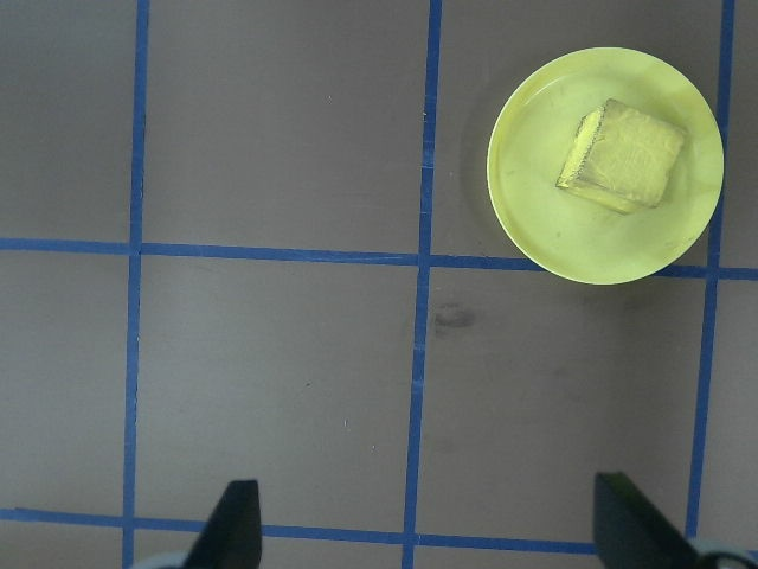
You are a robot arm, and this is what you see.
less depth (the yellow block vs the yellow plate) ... The yellow block
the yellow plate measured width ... 18.5 cm
